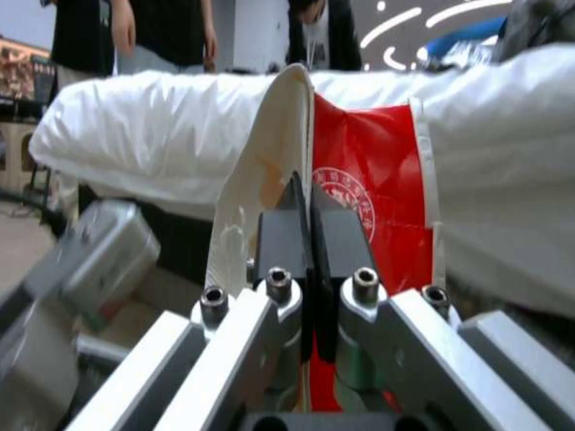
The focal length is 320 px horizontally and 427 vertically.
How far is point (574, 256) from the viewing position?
1.209ft

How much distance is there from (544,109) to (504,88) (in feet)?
0.139

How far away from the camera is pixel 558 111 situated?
1.145ft

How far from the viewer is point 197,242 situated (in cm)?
73.5

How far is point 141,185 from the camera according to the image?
0.727 metres

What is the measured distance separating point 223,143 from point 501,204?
0.437 m

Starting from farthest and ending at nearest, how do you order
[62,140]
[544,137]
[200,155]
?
[62,140] → [200,155] → [544,137]

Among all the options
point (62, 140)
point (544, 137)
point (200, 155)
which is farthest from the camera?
point (62, 140)

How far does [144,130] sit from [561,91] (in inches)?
28.61

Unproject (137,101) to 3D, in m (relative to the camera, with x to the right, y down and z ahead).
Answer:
(-0.350, -0.200, 0.724)

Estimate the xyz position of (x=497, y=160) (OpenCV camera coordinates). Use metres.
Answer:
(0.253, -0.050, 0.383)

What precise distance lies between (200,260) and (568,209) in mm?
658

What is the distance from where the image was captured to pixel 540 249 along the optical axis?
0.383 metres

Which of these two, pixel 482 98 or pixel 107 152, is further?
pixel 107 152

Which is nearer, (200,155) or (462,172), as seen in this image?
(462,172)

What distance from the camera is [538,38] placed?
0.409 m

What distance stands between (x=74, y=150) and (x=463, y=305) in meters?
0.884

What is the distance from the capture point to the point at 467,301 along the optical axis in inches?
18.25

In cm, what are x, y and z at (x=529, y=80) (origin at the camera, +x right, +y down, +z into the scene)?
(27.8, -11.7, 36.4)

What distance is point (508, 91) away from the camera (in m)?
0.371

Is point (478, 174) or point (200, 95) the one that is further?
point (200, 95)

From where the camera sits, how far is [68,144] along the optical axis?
782mm

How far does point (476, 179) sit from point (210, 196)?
45.0 cm
